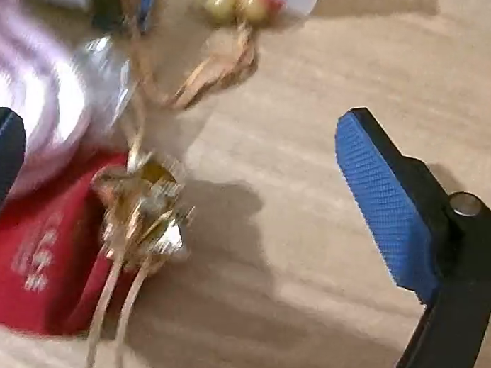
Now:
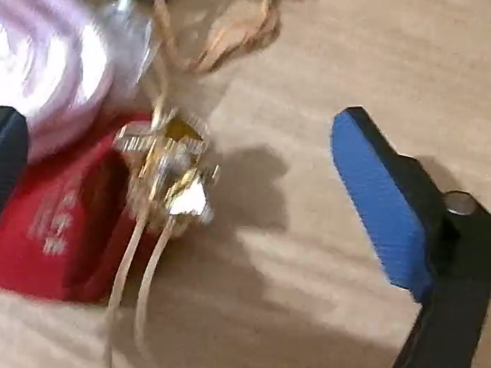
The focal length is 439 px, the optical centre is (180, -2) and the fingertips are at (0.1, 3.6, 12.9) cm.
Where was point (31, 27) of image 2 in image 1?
[10, 65]
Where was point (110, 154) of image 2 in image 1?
[88, 194]
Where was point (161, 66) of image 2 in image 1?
[139, 103]
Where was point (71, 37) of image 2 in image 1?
[49, 77]
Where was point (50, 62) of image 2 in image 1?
[29, 101]
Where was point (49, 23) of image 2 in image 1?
[27, 62]
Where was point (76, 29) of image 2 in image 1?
[54, 68]
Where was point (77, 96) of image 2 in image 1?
[55, 137]
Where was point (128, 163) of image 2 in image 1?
[106, 202]
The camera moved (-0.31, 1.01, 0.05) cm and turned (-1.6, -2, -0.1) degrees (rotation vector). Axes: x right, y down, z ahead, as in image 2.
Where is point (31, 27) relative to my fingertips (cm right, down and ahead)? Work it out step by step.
Match in image 1: (10, 65)
Lens distortion: too large to triangulate
Depth: about 16.1 cm
Right of the camera: about -5.7 cm
Down from the camera: about 1.1 cm
From the fingertips = (right, down, depth) - fingertips = (-5.7, 1.1, 16.1) - (0.1, 3.6, 12.9) = (-5.8, -2.5, 3.2) cm
Between the fingers? no
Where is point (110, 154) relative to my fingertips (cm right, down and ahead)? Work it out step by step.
Match in image 1: (88, 194)
Lens distortion: too large to triangulate
Depth: about 13.5 cm
Right of the camera: about -2.3 cm
Down from the camera: about 5.1 cm
From the fingertips = (right, down, depth) - fingertips = (-2.3, 5.1, 13.5) - (0.1, 3.6, 12.9) = (-2.4, 1.5, 0.6) cm
Between the fingers? maybe
